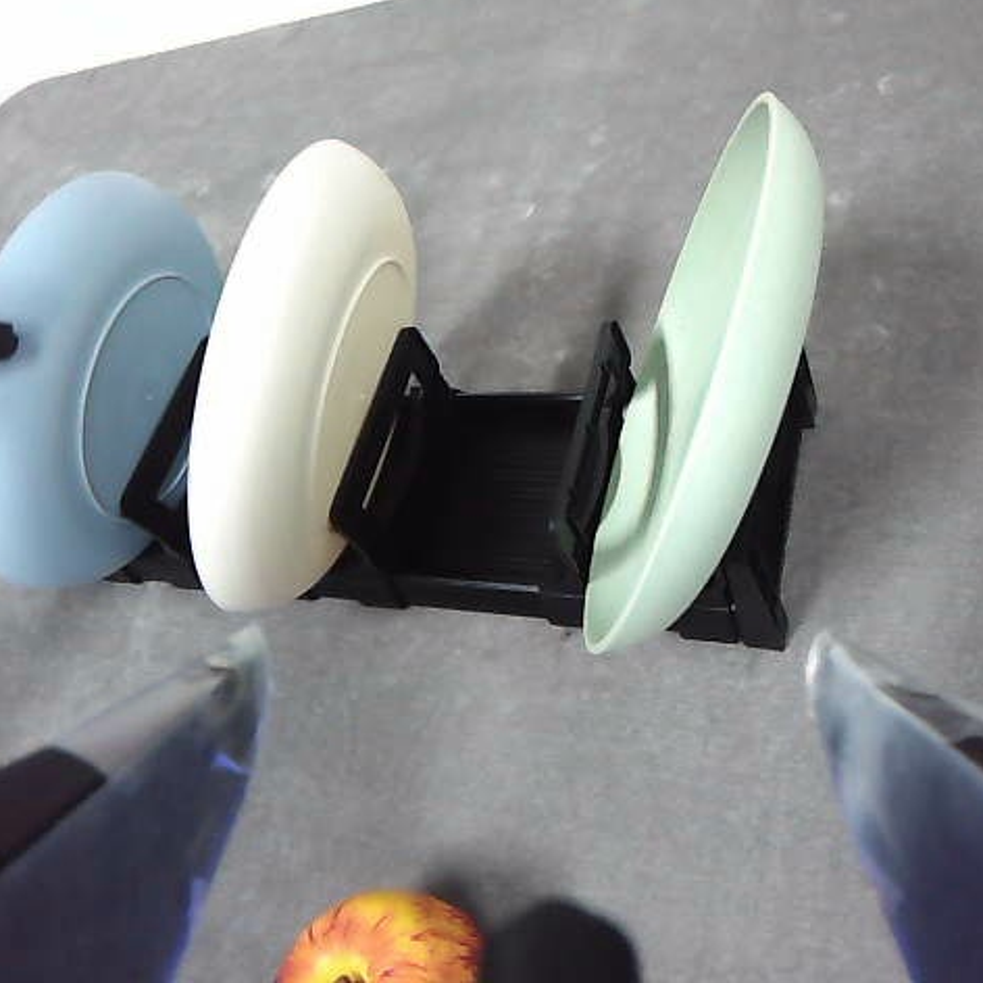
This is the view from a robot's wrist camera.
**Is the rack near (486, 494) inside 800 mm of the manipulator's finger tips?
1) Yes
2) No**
1

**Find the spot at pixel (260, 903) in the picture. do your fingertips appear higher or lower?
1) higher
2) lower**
1

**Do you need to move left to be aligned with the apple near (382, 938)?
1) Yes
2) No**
1

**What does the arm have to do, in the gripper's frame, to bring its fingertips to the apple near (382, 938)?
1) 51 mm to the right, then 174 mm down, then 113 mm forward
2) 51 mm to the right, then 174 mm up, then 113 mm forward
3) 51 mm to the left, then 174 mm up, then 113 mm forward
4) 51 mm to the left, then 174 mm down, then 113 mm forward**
4

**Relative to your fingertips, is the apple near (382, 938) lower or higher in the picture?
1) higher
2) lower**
2

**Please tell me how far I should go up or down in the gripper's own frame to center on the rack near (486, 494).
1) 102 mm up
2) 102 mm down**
2

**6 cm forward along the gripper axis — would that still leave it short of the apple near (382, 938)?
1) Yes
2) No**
1

